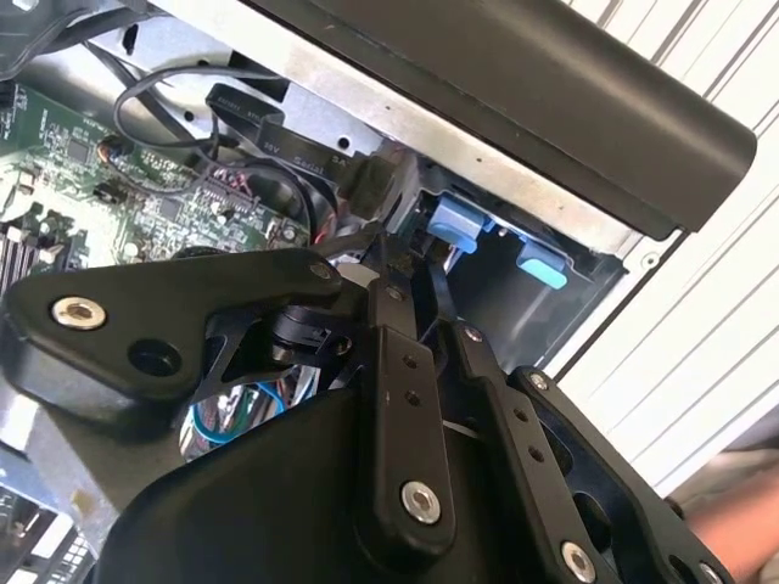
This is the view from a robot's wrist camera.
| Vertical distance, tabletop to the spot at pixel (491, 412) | 22.8 centimeters |
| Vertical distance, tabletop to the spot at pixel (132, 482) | 25.4 centimeters |
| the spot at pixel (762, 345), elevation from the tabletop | 0.0 centimeters |
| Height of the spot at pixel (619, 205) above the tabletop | 16.7 centimeters |
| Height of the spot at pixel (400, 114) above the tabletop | 16.5 centimeters |
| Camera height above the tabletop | 29.8 centimeters |
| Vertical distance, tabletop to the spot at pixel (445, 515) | 25.4 centimeters |
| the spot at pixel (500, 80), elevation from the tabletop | 16.7 centimeters |
